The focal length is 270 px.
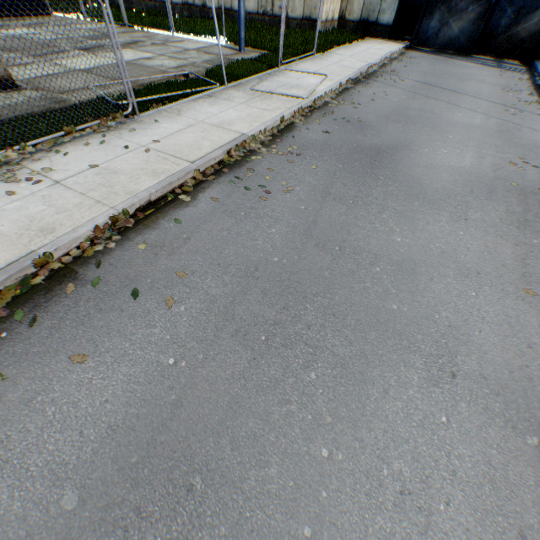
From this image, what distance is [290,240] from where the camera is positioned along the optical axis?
4242mm

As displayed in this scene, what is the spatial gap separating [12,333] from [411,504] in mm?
4181

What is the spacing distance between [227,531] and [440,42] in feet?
89.3

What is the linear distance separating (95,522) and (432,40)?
27.6m

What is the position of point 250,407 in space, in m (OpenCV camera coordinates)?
(-0.19, 1.30, 2.57)

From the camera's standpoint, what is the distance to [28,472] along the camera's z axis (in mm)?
2156

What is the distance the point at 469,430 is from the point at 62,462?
11.7ft

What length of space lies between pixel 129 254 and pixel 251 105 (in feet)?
21.0

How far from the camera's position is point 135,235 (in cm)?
413

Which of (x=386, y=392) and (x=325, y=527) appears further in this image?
(x=386, y=392)

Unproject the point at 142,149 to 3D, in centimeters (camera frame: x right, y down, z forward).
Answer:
(-269, -253, 567)

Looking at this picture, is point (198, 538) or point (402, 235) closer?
point (198, 538)

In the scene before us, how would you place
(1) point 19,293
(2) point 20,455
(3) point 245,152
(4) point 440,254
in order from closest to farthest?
1. (2) point 20,455
2. (1) point 19,293
3. (4) point 440,254
4. (3) point 245,152

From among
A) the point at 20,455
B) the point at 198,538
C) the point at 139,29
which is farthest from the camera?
the point at 139,29

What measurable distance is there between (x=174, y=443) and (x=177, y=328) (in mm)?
1145

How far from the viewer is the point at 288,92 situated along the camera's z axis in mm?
9164

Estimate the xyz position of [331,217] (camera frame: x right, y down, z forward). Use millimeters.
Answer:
(1072, -924, 4730)

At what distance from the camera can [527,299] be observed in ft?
12.1

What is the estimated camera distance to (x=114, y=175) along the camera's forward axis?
4922mm

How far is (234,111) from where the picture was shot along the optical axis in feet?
24.8

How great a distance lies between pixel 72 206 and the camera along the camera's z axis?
13.9ft

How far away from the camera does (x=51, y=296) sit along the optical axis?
3.30 metres

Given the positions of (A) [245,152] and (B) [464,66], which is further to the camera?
(B) [464,66]
